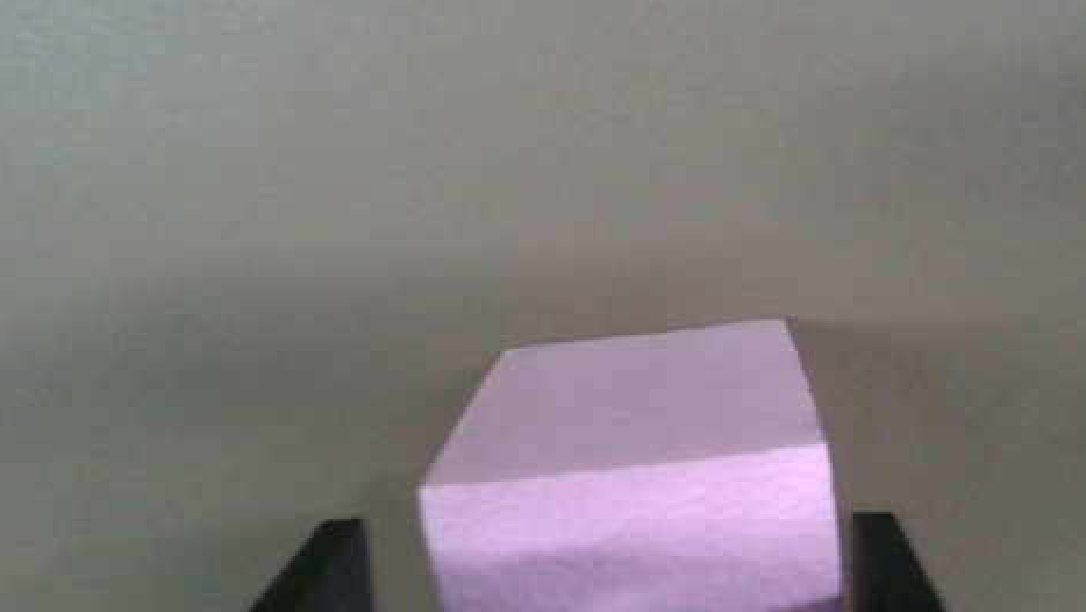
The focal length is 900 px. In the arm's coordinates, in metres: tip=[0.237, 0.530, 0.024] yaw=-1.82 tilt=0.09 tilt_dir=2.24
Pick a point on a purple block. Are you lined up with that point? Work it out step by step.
Purple block: at (629, 515)
Going straight down, the gripper lands at: (614, 533)
Error right in the image ≈ 0.007 m
Error up in the image ≈ 0.025 m
Image right, in the arm's axes = (cos(yaw), sin(yaw)) = (cos(-1.82), sin(-1.82)) = (-0.247, -0.969)
Image up, in the arm's axes = (-sin(yaw), cos(yaw)) = (0.969, -0.247)
Move = error right · image right + error up · image up = 0.007 · (-0.247, -0.969) + 0.025 · (0.969, -0.247) = (0.022, -0.013) m
Goal = tip + move = (0.237, 0.530) + (0.022, -0.013) = (0.259, 0.517) m
Distance to move = √(0.022² + (-0.013)²) = 0.026 m
Lined up (within 0.02 m)? 0.026 ≥ 0.02, so no
